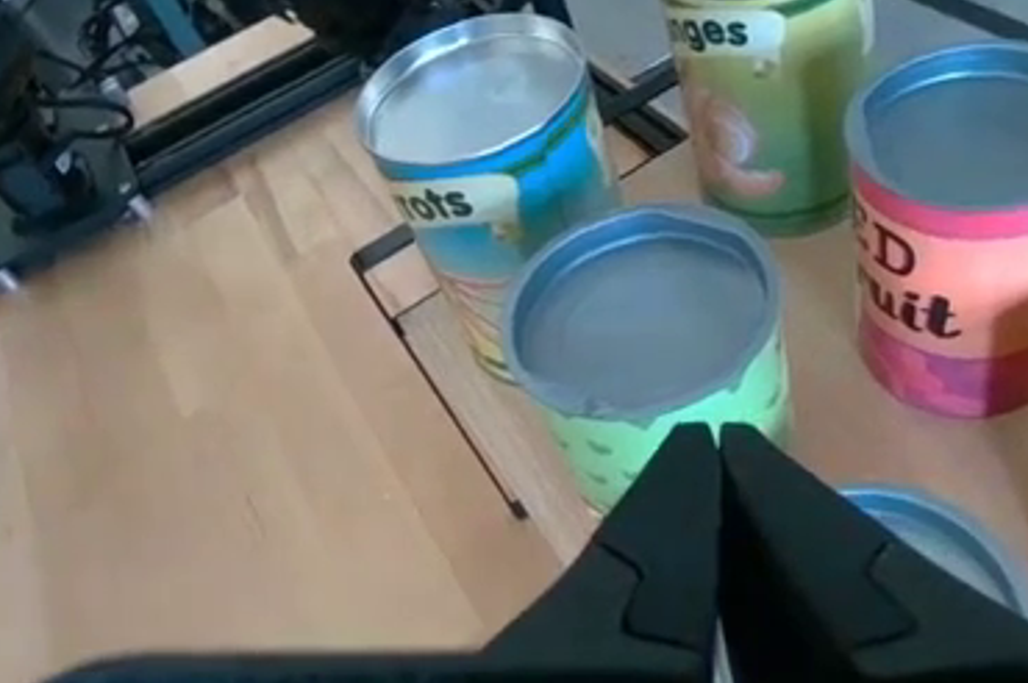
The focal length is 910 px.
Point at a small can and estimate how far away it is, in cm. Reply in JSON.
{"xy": [479, 109], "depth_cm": 24.9}
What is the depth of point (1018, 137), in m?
0.22
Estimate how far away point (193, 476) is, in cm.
51.3
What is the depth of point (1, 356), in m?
0.62
